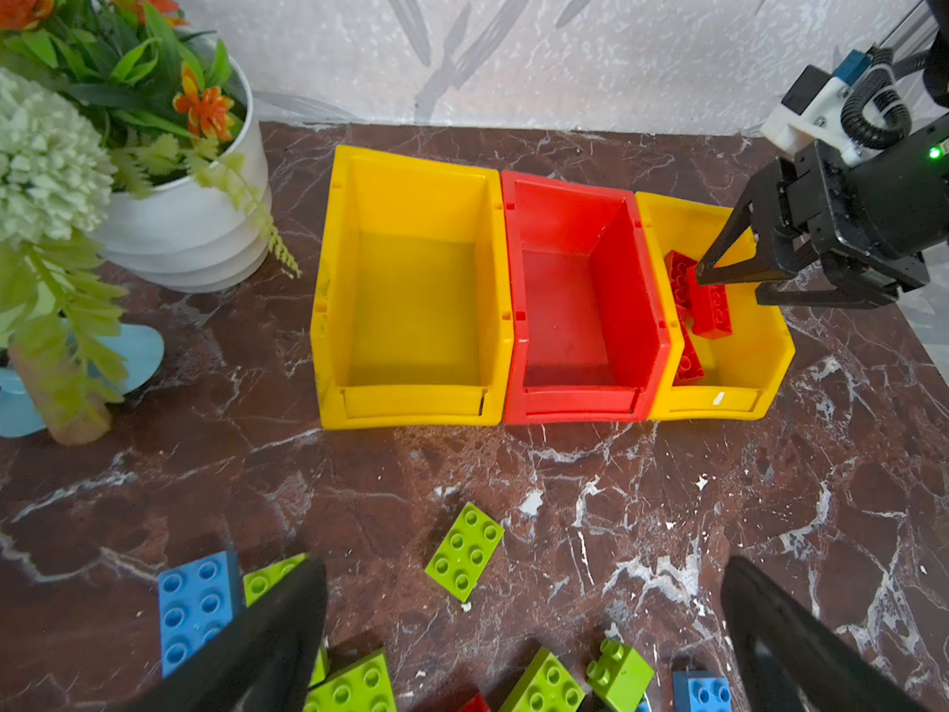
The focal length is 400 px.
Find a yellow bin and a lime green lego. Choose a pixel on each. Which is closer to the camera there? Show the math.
Yellow bin: at (413, 327), depth ≈ 33.0 cm
Lime green lego: at (460, 559), depth ≈ 26.0 cm
Compare the depths: 26.0 < 33.0
Closer to the camera: lime green lego
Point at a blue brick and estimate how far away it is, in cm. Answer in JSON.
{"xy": [199, 589], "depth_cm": 22.1}
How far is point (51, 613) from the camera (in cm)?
21.5
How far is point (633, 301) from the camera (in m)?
0.337
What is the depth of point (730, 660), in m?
0.301
